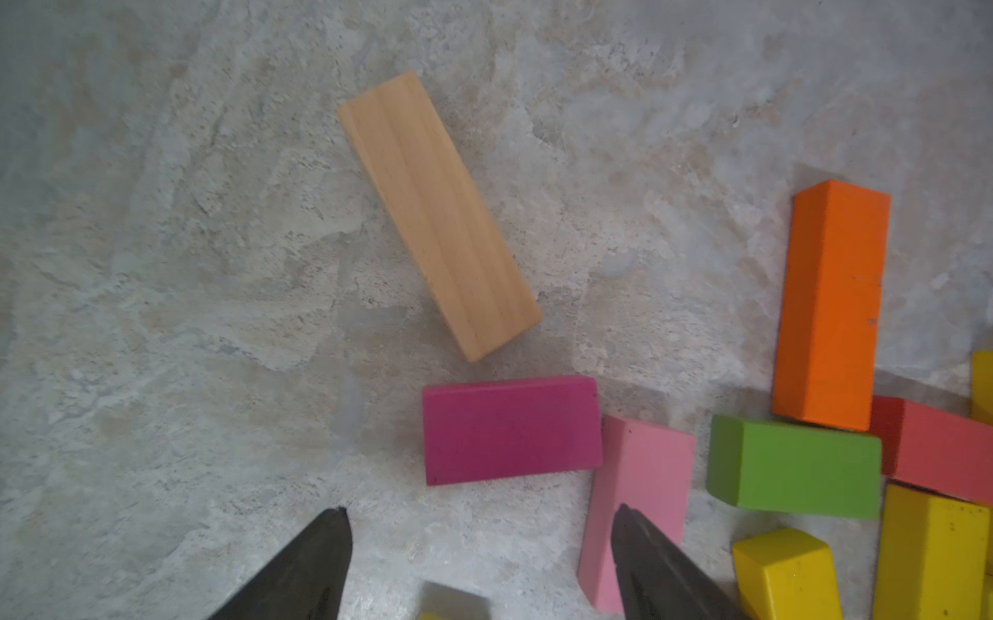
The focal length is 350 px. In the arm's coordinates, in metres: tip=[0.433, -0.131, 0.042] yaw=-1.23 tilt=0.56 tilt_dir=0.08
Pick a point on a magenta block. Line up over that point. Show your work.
Magenta block: pixel (510, 429)
Spot straight below the gripper: (471, 485)
Error right in the image: about 0.010 m
Error up in the image: about 0.020 m
Image right, in the arm's axes = (cos(yaw), sin(yaw)) = (cos(-1.23), sin(-1.23)) = (0.334, -0.942)
Image up, in the arm's axes = (-sin(yaw), cos(yaw)) = (0.942, 0.334)
Move = error right * image right + error up * image up = 0.010 * (0.334, -0.942) + 0.020 * (0.942, 0.334) = (0.022, -0.003) m
Target = tip + move = (0.433, -0.131) + (0.022, -0.003) = (0.455, -0.134) m
Distance to move = sqrt(0.022^2 + (-0.003)^2) = 0.022 m
Lined up before moving (within 0.02 m)? 0.022 >= 0.02, so no
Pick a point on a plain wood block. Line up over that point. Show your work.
Plain wood block: pixel (438, 214)
Spot straight below the gripper: (471, 485)
Error right in the image: about -0.013 m
Error up in the image: about 0.084 m
Image right, in the arm's axes = (cos(yaw), sin(yaw)) = (cos(-1.23), sin(-1.23)) = (0.334, -0.942)
Image up, in the arm's axes = (-sin(yaw), cos(yaw)) = (0.942, 0.334)
Move = error right * image right + error up * image up = -0.013 * (0.334, -0.942) + 0.084 * (0.942, 0.334) = (0.075, 0.040) m
Target = tip + move = (0.433, -0.131) + (0.075, 0.040) = (0.508, -0.091) m
Distance to move = sqrt(0.075^2 + 0.040^2) = 0.085 m
Lined up before moving (within 0.02 m)? 0.085 >= 0.02, so no
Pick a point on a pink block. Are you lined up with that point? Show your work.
Pink block: pixel (640, 473)
Spot straight below the gripper: (471, 485)
Error right in the image: about 0.054 m
Error up in the image: about 0.005 m
Image right, in the arm's axes = (cos(yaw), sin(yaw)) = (cos(-1.23), sin(-1.23)) = (0.334, -0.942)
Image up, in the arm's axes = (-sin(yaw), cos(yaw)) = (0.942, 0.334)
Move = error right * image right + error up * image up = 0.054 * (0.334, -0.942) + 0.005 * (0.942, 0.334) = (0.023, -0.049) m
Target = tip + move = (0.433, -0.131) + (0.023, -0.049) = (0.456, -0.180) m
Distance to move = sqrt(0.023^2 + (-0.049)^2) = 0.054 m
Lined up (within 0.02 m)? 0.054 >= 0.02, so no
